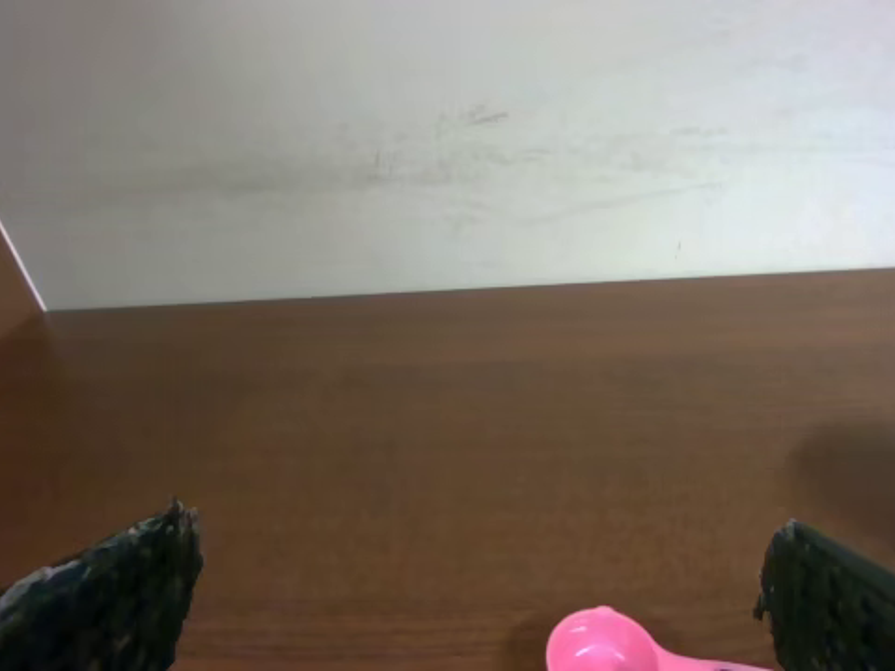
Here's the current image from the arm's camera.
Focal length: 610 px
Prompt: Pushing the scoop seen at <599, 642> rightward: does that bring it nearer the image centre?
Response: no

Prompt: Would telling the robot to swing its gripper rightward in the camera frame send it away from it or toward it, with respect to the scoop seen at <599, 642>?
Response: toward it

